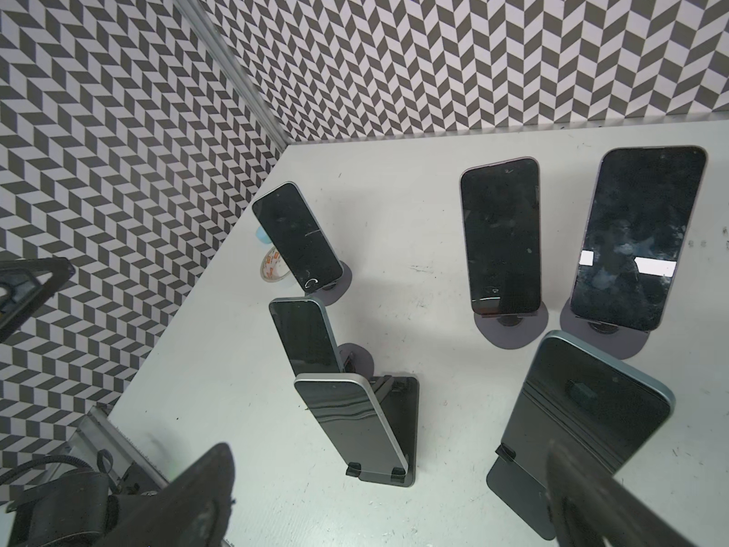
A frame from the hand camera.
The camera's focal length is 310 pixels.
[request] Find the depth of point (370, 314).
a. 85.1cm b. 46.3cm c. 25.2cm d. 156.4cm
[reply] b.
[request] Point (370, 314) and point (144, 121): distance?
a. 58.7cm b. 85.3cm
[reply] a.
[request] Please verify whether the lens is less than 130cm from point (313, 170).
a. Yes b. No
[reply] a.
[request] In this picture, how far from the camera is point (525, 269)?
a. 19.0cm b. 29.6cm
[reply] b.
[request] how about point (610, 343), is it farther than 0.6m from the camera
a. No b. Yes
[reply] a.
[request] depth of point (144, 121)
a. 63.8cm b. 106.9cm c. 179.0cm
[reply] a.
